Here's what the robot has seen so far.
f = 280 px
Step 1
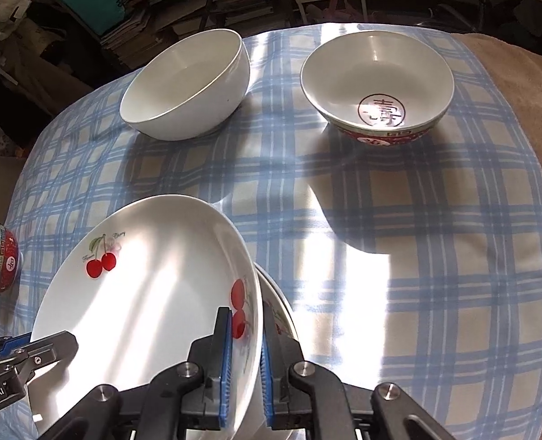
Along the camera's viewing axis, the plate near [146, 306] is 161 mm out.
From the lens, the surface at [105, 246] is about 180 mm away.
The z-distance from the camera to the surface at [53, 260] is 267 mm.
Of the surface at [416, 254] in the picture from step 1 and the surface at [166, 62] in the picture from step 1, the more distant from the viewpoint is the surface at [166, 62] in the picture from step 1.
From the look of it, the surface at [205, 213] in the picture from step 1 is 150 mm from the camera.
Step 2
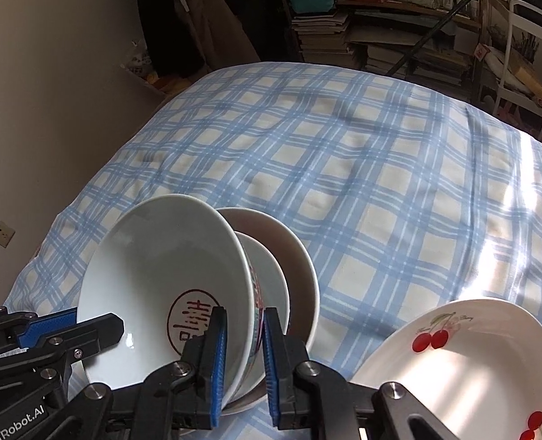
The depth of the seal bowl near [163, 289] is 152 mm.
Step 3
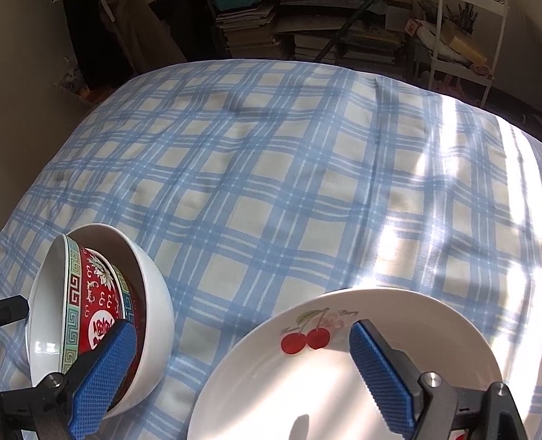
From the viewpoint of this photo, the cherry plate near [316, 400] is 136 mm away.
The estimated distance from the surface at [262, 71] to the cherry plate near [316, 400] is 371 mm.
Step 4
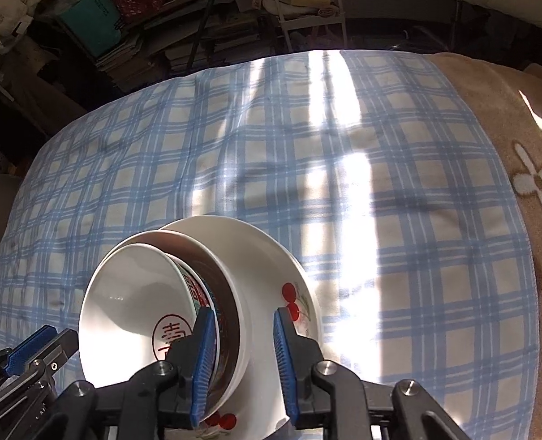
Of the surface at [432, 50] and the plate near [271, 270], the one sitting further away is the surface at [432, 50].
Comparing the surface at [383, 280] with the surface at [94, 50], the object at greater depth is the surface at [94, 50].
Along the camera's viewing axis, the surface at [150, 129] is 338 mm out.
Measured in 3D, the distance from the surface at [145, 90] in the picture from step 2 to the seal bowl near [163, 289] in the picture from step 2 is 1209 mm.
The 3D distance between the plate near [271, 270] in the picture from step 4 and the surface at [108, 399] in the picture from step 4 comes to 153 mm.
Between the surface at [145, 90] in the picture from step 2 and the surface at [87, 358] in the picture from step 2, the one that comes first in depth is the surface at [87, 358] in the picture from step 2.
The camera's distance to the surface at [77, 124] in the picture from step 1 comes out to 354 mm.
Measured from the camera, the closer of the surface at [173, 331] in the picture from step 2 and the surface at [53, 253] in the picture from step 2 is the surface at [173, 331] in the picture from step 2.
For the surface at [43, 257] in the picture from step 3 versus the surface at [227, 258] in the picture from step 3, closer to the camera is the surface at [227, 258] in the picture from step 3.
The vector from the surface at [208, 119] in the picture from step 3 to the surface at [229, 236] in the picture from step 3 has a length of 168 mm.
